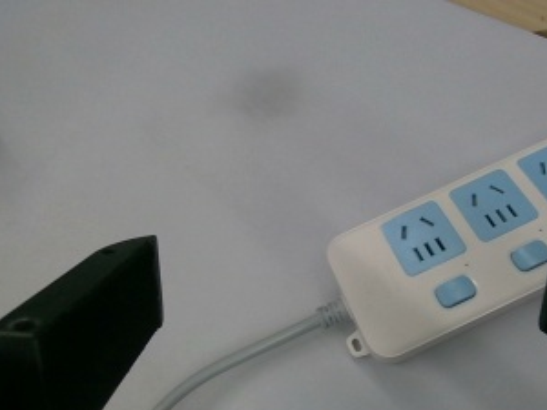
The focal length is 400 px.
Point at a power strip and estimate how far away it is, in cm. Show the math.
Location: (436, 265)
Edges: (464, 179), (520, 299)
Span in pixels = √((520 − 464)² + (299 − 179)²) = 132 px
Actual span ≈ 6.9 cm
Distance = focal length × actual span ÷ span in pixels = 400 × 6.9 ÷ 132 = 20.9 cm
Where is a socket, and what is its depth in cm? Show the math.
Location: (496, 208)
Edges: (480, 176), (507, 232)
Span in pixels = √((507 − 480)² + (232 − 176)²) = 62 px
Actual span ≈ 3.4 cm
Distance = focal length × actual span ÷ span in pixels = 400 × 3.4 ÷ 62 = 21.9 cm
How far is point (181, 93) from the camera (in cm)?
33.4
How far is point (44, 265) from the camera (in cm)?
28.1
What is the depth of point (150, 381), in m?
0.230
